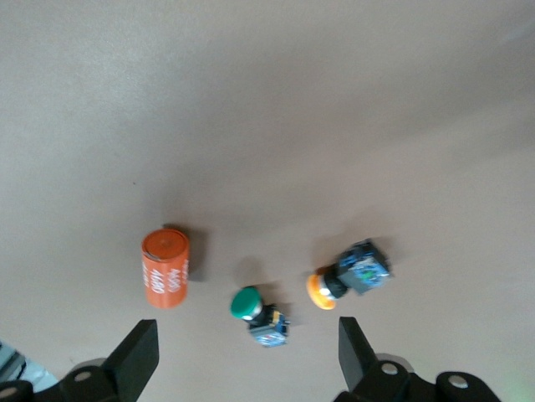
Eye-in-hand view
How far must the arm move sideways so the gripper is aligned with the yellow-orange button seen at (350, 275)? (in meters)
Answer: Looks like 0.085 meters right.
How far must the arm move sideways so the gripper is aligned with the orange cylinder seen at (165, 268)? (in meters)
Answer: Looks like 0.093 meters left.
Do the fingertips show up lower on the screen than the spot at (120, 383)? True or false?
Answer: False.
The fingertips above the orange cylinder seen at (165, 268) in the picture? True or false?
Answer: False.
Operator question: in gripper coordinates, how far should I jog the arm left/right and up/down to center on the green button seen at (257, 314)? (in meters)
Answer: Shift 0.004 meters left and 0.077 meters down.
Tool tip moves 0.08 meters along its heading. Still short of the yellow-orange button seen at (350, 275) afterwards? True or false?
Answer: true
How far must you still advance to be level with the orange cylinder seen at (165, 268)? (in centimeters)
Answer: Close to 15.0 centimeters.
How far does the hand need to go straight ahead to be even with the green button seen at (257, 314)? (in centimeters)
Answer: Roughly 19.1 centimeters.
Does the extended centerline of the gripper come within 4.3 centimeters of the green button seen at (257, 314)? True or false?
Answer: false
